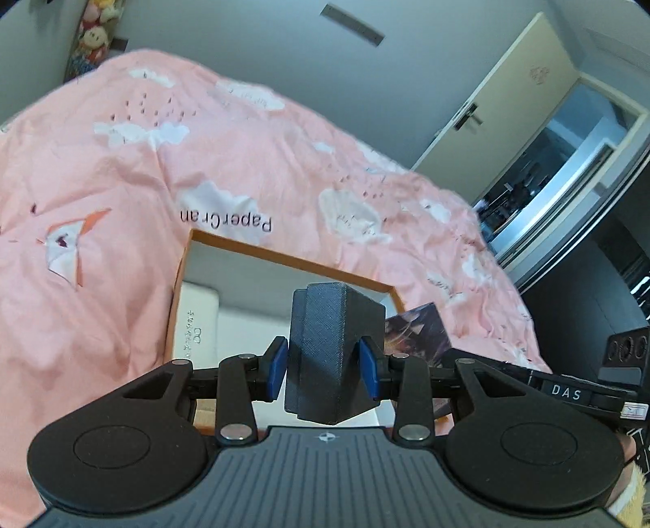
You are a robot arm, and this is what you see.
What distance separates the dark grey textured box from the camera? 136 millimeters
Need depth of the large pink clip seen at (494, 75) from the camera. not in the image
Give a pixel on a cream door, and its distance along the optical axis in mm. (507, 105), 1740 millimeters
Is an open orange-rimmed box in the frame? yes
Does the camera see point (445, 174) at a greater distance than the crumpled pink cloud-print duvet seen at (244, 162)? yes
